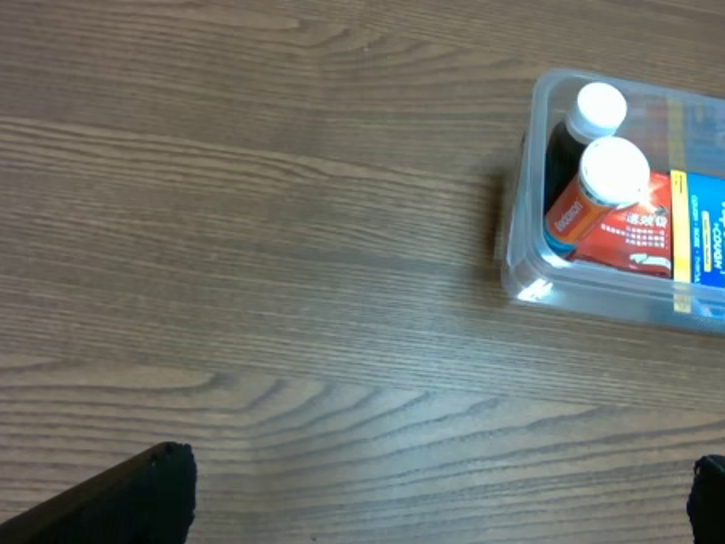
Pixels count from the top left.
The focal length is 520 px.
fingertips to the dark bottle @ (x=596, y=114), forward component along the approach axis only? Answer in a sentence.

The approach depth from the fingertips to the dark bottle @ (x=596, y=114) is about 0.230 m.

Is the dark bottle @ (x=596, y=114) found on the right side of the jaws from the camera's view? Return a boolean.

true

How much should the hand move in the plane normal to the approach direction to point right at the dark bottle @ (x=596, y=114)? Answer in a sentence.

It's 0.086 m right and 0.033 m up in the gripper's frame.

